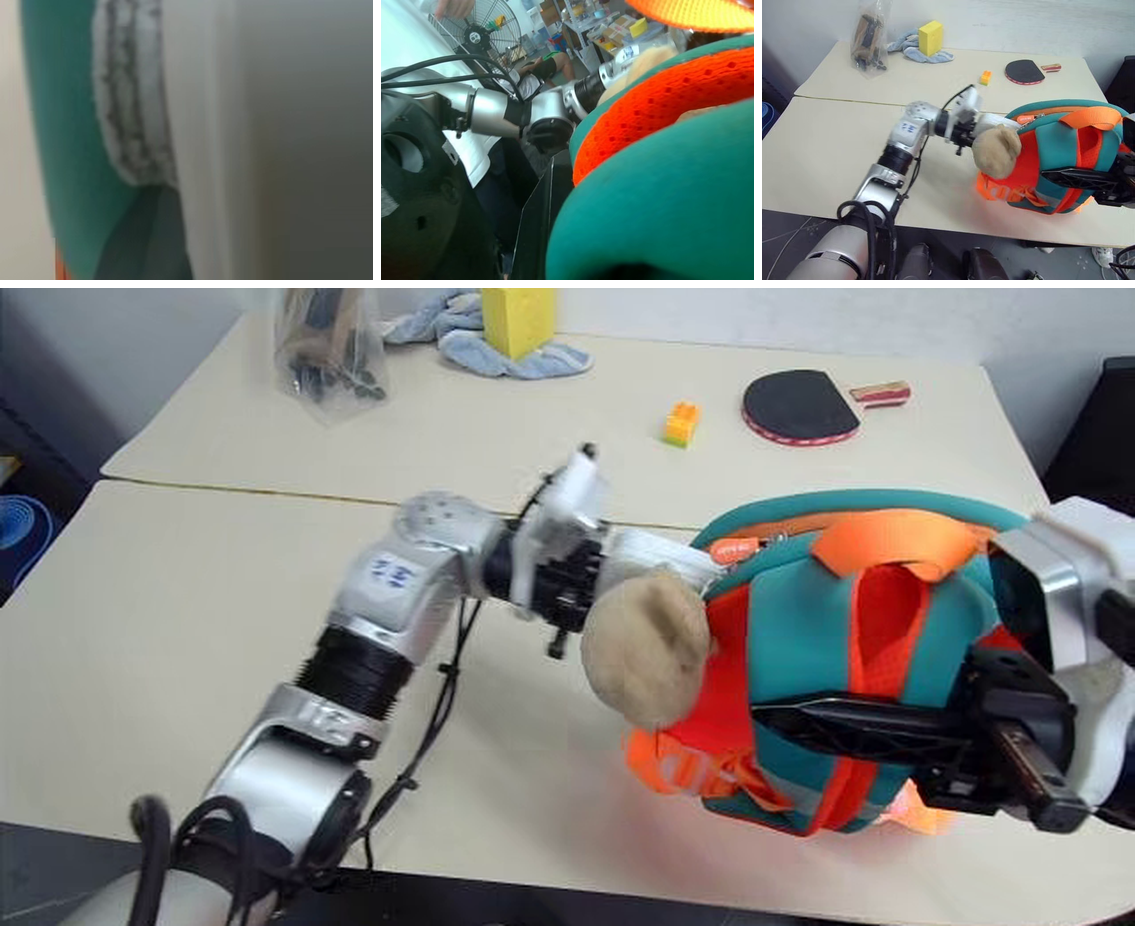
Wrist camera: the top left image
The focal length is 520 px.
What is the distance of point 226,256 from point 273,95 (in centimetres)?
1.9

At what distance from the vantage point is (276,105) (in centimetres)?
5.0

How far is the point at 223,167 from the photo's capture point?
0.054m

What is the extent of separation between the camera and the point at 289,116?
51mm

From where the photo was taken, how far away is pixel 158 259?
6.7cm

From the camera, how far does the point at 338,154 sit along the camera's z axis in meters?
0.051

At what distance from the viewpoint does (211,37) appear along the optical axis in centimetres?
5.1

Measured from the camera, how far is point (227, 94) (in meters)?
0.051

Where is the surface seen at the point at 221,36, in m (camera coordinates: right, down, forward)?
(0.004, -0.010, 0.050)

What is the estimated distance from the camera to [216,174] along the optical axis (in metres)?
0.055

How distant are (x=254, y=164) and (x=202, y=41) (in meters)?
0.013

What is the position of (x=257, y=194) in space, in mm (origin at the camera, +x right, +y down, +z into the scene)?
(7, 6, 54)

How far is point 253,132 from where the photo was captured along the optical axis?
5.2cm

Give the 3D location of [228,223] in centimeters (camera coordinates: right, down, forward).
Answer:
(0.5, 0.9, 5.6)
